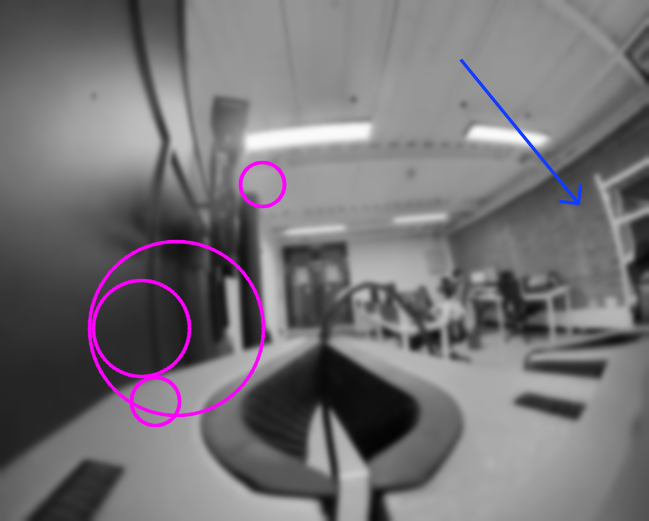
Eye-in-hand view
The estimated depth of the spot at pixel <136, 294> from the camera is 14.5 centimetres.
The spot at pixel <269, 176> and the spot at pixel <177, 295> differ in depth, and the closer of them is the spot at pixel <177, 295>.
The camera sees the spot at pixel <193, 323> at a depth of 28.4 centimetres.
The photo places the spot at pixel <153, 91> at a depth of 12.8 centimetres.
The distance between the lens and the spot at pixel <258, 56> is 108.8 centimetres.
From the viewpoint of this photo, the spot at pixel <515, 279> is 276.2 centimetres away.
